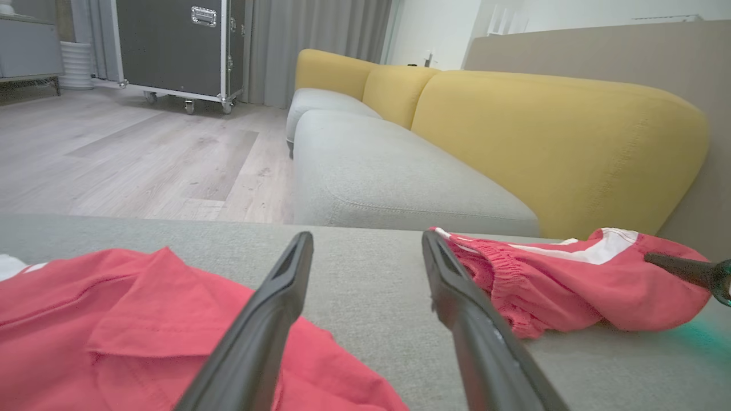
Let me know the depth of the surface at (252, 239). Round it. ~28 centimetres
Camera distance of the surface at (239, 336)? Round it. ~7 centimetres
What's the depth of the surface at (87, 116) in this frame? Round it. ~159 centimetres
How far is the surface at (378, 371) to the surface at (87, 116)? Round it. ~231 centimetres
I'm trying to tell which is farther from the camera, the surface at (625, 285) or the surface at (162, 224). the surface at (162, 224)
